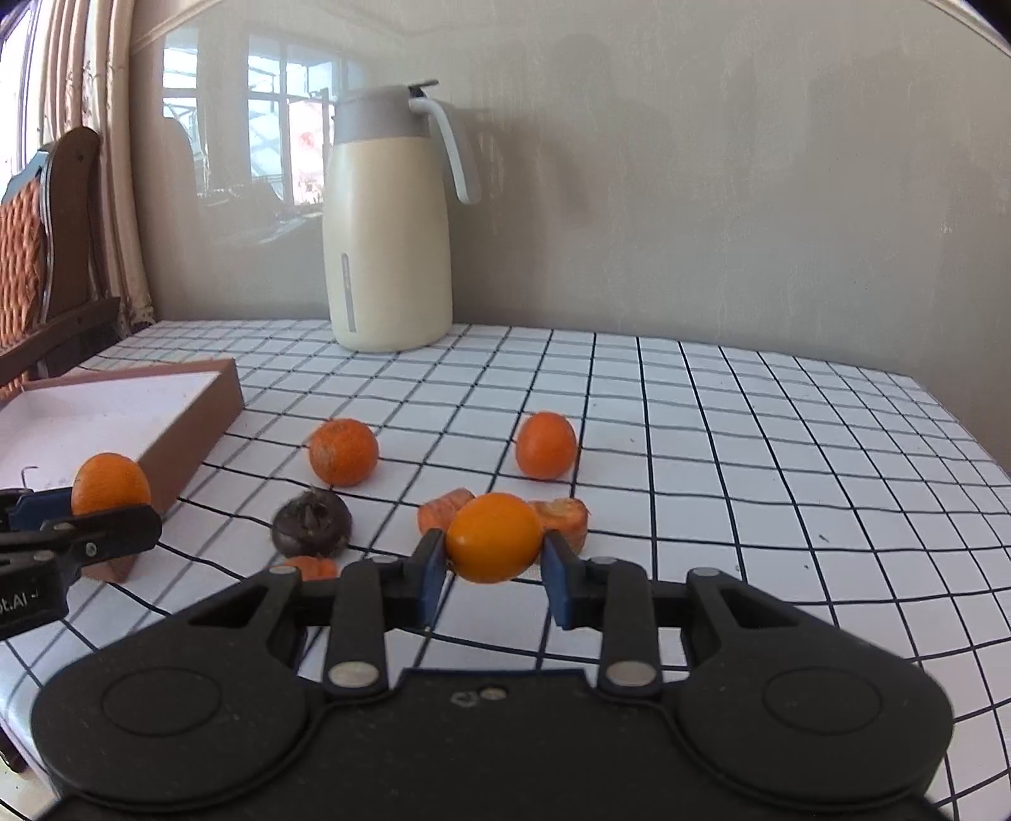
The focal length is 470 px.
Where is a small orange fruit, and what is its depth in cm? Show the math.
Position in the image: (493, 540)
Endpoints: (477, 497), (510, 578)
Span in the image = √((510 - 477)² + (578 - 497)²) = 87 px
Physical span ≈ 2.7 cm
Distance = focal length · physical span / span in the image = 470 · 2.7 / 87 = 14.6 cm
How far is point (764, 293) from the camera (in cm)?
46.5
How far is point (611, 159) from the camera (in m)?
0.443
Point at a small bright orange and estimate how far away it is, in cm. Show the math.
Position in the image: (545, 443)
Endpoints: (546, 412), (546, 479)
Span in the image = 479 - 412 = 67 px
Physical span ≈ 3.9 cm
Distance = focal length · physical span / span in the image = 470 · 3.9 / 67 = 27.4 cm
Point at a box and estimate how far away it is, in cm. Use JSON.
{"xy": [121, 417], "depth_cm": 34.9}
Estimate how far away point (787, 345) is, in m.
0.484
